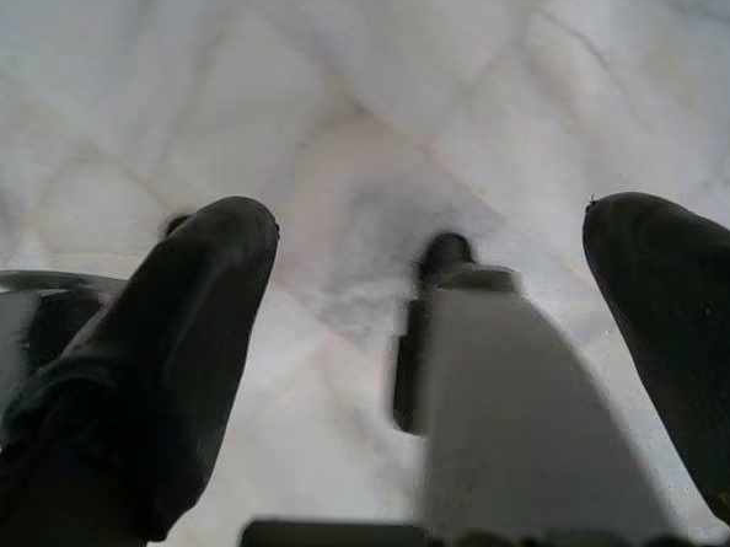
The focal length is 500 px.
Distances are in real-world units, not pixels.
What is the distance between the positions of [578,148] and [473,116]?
0.126 meters

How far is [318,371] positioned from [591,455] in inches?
21.69

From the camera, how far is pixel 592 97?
55.2 centimetres

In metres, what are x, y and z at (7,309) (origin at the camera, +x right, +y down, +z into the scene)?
(-0.202, 0.020, 0.286)

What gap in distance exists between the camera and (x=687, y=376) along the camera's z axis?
0.239 feet

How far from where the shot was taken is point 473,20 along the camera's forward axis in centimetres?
54.0

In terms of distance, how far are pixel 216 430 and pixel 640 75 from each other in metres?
0.623

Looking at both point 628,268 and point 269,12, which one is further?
point 269,12

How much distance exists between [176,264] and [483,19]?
0.567 m

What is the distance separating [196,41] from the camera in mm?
556

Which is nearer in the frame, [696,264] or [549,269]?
[696,264]

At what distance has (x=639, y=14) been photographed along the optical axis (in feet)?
1.745

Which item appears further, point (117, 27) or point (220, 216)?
point (117, 27)

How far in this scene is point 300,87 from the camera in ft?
1.848

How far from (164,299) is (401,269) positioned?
0.538 m

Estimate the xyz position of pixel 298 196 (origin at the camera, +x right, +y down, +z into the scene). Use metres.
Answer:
(-0.079, -0.091, 0.586)

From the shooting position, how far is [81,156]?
0.587 meters

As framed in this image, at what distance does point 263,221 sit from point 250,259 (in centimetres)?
1.5

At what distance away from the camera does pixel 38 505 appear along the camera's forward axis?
0.177 ft

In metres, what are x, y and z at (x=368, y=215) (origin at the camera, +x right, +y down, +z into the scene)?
(0.003, -0.068, 0.586)

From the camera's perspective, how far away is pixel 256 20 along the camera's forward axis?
1.803 ft
